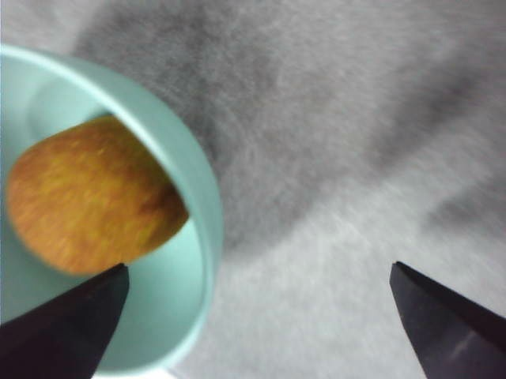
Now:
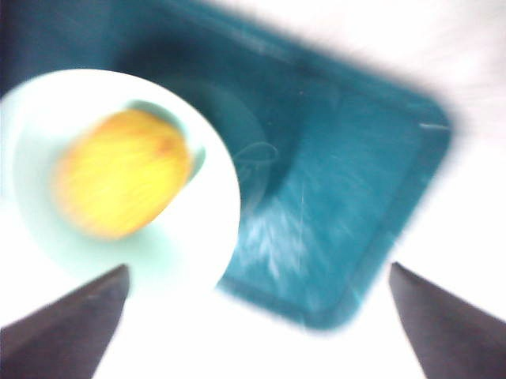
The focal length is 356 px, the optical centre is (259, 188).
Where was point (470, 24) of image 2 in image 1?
out of view
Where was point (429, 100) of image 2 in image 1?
out of view
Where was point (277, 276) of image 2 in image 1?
out of view
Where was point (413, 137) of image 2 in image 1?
out of view
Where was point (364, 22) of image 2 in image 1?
out of view
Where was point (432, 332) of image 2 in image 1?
on the gripper
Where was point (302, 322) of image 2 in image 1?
out of view
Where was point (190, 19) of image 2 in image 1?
out of view
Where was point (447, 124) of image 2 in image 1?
out of view
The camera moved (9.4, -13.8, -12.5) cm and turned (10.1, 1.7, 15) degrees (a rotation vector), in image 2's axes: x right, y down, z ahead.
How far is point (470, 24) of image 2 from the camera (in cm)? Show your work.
Same point in image 1: out of view, so can't triangulate
Depth by eye ≈ 17.3 cm
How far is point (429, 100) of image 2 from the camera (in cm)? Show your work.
Same point in image 1: out of view, so can't triangulate
Depth by eye ≈ 18.2 cm
